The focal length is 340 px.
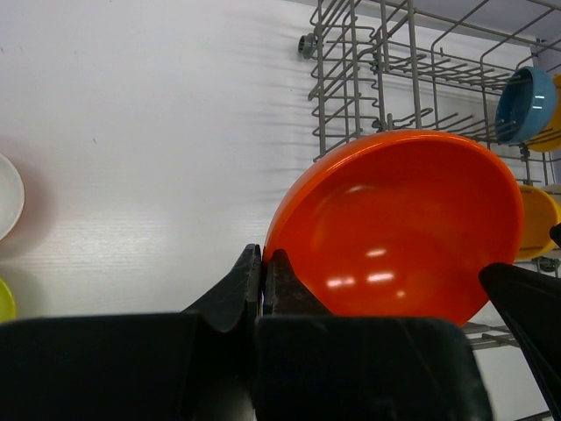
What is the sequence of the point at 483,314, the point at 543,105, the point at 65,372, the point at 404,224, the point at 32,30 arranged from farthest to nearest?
the point at 483,314 → the point at 543,105 → the point at 32,30 → the point at 404,224 → the point at 65,372

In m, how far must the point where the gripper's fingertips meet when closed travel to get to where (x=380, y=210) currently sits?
0.061

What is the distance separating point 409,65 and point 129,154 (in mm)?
453

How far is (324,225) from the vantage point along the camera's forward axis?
16.7 centimetres

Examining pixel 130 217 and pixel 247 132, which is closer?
pixel 130 217

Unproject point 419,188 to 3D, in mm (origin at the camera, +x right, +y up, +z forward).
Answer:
(64, 13, 161)

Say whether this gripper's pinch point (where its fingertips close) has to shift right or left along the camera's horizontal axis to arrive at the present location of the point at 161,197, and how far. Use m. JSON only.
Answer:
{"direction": "left", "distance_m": 0.147}

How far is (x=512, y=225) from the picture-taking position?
14.3 cm

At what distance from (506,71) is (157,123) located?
0.613 meters

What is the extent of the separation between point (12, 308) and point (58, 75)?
10.69 inches

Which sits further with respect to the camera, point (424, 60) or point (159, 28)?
point (424, 60)

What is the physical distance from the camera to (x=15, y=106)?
0.392m

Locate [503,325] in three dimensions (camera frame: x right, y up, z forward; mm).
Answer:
(365, -183, 562)

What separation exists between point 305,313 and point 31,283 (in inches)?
16.20

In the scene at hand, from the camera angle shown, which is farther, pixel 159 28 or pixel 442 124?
pixel 442 124

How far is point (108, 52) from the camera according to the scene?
1.422 ft

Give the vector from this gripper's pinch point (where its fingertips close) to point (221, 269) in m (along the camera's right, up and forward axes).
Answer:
(-0.073, -0.053, 0.292)

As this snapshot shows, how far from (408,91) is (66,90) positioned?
0.492 m

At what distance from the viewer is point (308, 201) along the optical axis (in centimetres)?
15.4

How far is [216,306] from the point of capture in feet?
0.270

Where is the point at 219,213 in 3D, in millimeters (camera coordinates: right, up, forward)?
(-83, 3, 451)

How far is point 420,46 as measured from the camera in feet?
1.869

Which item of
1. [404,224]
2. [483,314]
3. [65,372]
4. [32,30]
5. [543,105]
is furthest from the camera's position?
[483,314]

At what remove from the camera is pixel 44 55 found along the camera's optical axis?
1.342 feet

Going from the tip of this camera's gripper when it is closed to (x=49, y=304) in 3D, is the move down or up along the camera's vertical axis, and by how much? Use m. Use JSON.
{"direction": "down", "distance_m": 0.083}

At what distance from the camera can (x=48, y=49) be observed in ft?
1.349

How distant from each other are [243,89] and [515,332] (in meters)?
0.444
